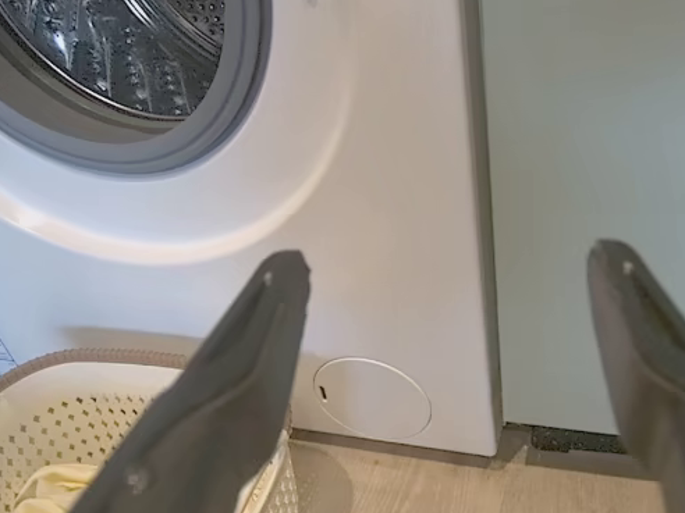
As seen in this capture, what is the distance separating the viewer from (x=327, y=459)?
0.704 metres

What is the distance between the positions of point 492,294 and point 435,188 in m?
0.110

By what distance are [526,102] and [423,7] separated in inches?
3.35

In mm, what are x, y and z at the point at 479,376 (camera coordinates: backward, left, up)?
(-573, -114, -100)

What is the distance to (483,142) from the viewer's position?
440mm

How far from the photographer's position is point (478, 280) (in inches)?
19.93

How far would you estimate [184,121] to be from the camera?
532mm

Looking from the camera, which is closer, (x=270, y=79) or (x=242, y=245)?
(x=270, y=79)

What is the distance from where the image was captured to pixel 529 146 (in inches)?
16.56

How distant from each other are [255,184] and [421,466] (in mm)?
325

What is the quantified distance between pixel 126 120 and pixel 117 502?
0.556 meters

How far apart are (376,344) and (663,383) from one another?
1.700ft

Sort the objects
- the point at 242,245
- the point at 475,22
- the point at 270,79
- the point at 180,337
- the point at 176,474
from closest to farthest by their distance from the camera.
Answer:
the point at 176,474, the point at 475,22, the point at 270,79, the point at 242,245, the point at 180,337

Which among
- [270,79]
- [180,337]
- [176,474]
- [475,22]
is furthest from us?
[180,337]

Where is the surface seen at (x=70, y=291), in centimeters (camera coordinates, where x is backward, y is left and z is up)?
(-68.5, 25.0, -3.0)

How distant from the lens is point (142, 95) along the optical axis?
1.911ft

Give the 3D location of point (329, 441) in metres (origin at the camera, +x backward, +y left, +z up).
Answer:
(-0.724, 0.012, -0.185)

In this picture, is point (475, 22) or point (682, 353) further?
point (475, 22)

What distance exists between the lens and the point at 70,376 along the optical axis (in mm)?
679

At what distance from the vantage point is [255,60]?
18.55 inches

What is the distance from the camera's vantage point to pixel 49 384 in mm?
678

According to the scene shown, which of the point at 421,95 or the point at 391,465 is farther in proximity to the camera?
the point at 391,465

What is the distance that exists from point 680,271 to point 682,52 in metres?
0.161
